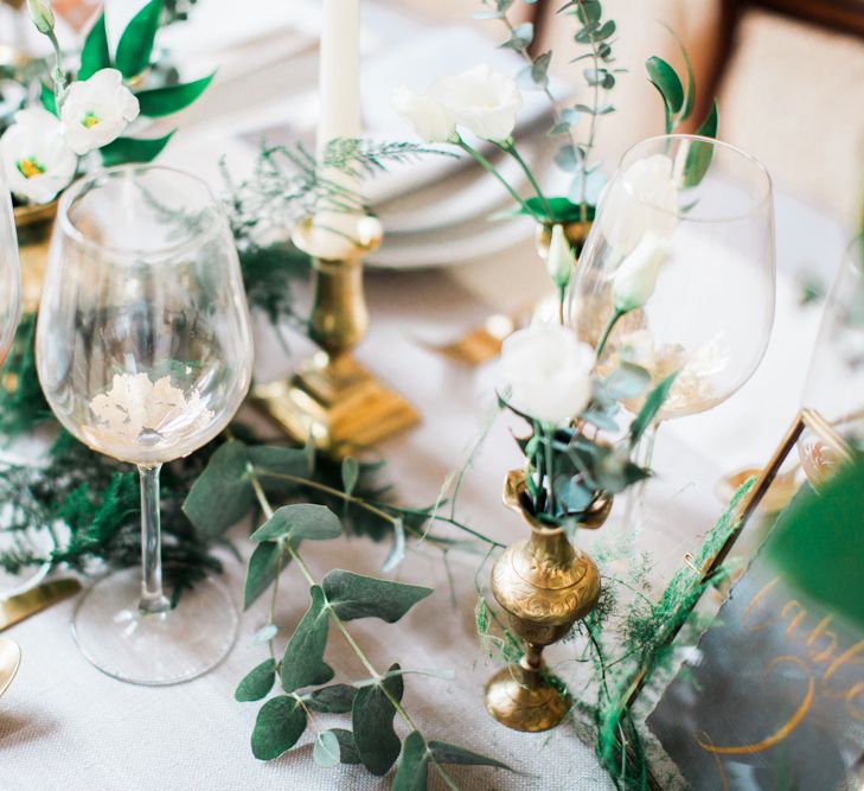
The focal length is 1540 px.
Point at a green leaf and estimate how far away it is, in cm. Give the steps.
Position in the image: (377, 723)
Edge pixels: (373, 773), (392, 664)
Apparent size = sqrt((392 - 373)**2 + (773 - 664)**2) = 111 px
Physical size ~ 4.7 cm
Distance = focal length * physical size / apparent size = 1540 * 4.7 / 111 = 65.2 cm
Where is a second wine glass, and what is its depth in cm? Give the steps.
Position in the image: (146, 387)
Edge pixels: (139, 166), (157, 682)
Apparent size = sqrt((157 - 139)**2 + (682 - 166)**2) = 516 px
Physical size ~ 21.9 cm
Distance = focal length * physical size / apparent size = 1540 * 21.9 / 516 = 65.4 cm
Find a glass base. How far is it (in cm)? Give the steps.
Position in the image: (154, 633)
Edge pixels: (72, 627), (236, 635)
Apparent size = sqrt((236 - 72)**2 + (635 - 627)**2) = 164 px
Physical size ~ 7.6 cm
Distance = focal length * physical size / apparent size = 1540 * 7.6 / 164 = 71.4 cm
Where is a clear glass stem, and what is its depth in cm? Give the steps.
Position in the image: (151, 543)
Edge pixels: (148, 466), (153, 613)
Apparent size = sqrt((153 - 148)**2 + (613 - 466)**2) = 147 px
Physical size ~ 6.7 cm
Distance = focal length * physical size / apparent size = 1540 * 6.7 / 147 = 70.2 cm
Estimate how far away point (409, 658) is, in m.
0.72
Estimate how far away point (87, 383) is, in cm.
63.6
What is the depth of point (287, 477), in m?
0.75
